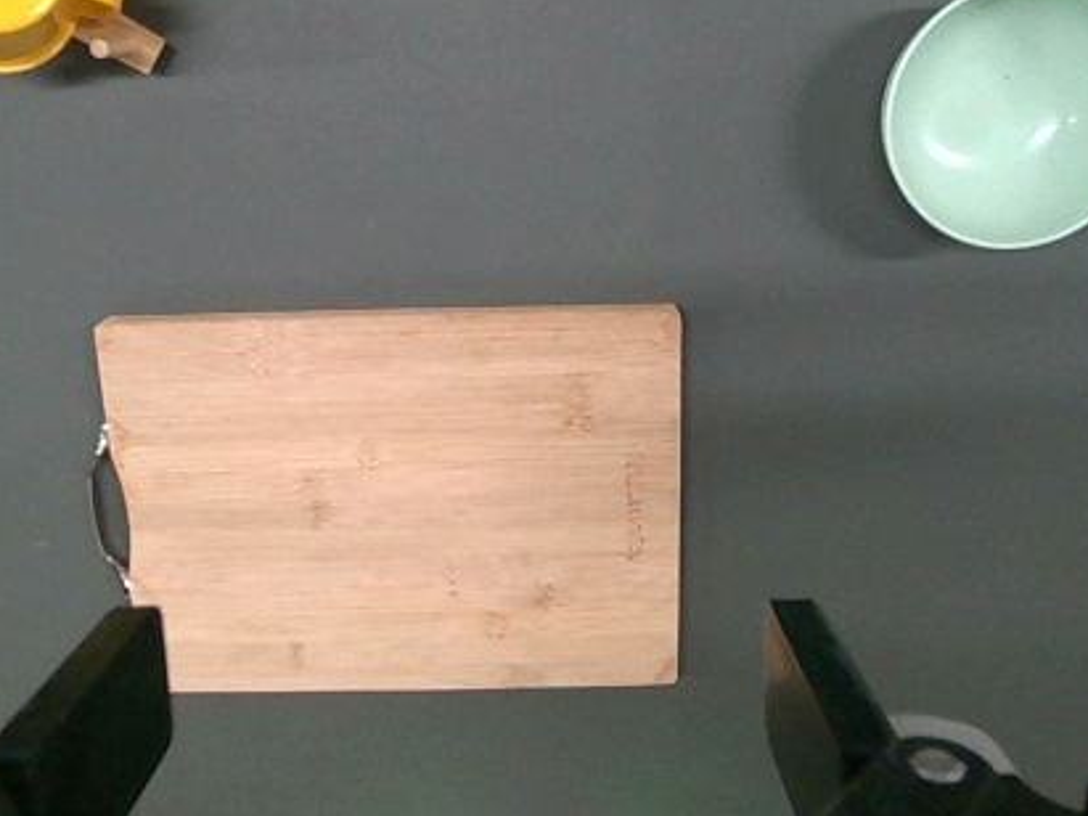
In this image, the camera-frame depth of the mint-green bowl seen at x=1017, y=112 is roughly 54 centimeters.
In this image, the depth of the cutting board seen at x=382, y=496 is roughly 59 centimeters.
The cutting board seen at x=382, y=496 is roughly 32 centimeters across.
